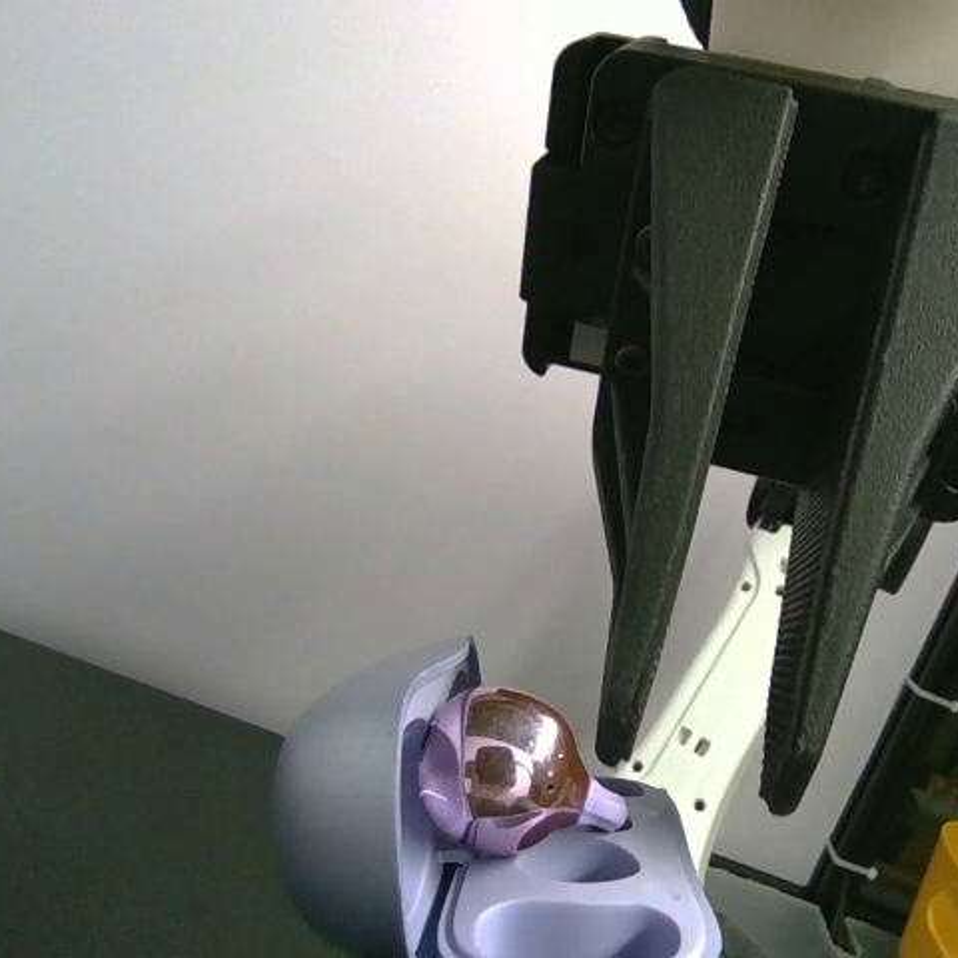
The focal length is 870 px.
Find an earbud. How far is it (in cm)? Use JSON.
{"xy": [511, 789], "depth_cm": 9.4}
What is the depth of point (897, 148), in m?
0.127
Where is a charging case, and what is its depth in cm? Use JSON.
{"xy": [593, 897], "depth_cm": 8.6}
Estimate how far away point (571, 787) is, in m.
0.099
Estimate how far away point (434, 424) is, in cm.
67.8
